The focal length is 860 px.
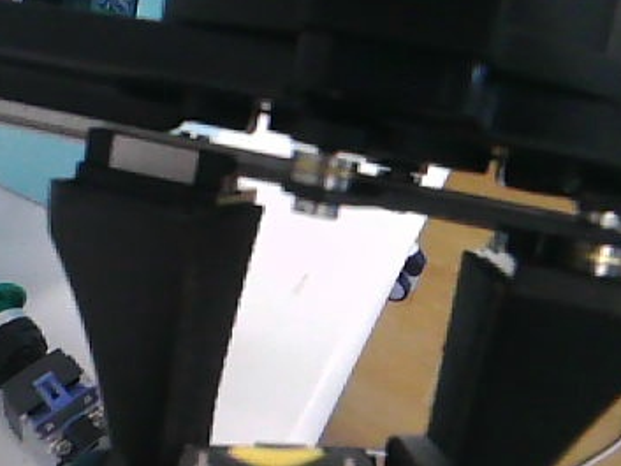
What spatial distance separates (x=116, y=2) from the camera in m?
0.452

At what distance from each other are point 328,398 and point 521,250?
10.02 inches

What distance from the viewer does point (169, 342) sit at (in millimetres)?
126

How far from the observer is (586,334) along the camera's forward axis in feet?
0.413

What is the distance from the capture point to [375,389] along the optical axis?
1.285m

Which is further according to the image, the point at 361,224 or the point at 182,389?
the point at 361,224

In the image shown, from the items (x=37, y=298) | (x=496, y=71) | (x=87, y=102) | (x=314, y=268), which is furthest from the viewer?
(x=314, y=268)

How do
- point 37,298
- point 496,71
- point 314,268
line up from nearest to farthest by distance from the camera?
1. point 496,71
2. point 37,298
3. point 314,268

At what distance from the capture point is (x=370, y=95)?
0.096m

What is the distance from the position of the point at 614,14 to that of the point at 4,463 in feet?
0.975

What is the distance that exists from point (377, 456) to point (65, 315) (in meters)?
0.287

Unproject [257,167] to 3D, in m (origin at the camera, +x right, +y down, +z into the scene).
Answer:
(-0.007, -0.009, 0.118)

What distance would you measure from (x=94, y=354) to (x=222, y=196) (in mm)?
34

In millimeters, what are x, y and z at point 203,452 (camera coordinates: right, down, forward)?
(-14, 28, 110)

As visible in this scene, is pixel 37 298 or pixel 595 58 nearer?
pixel 595 58

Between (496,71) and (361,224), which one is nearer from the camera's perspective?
(496,71)

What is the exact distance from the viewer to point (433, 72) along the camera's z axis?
96 millimetres

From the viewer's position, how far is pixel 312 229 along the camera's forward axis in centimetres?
42.5

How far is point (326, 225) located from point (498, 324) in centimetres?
29.9

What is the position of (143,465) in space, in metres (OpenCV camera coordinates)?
(-0.026, 0.036, 0.131)

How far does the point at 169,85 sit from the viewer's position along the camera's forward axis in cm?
11.1

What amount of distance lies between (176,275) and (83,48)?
0.110ft

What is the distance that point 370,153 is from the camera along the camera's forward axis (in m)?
0.118
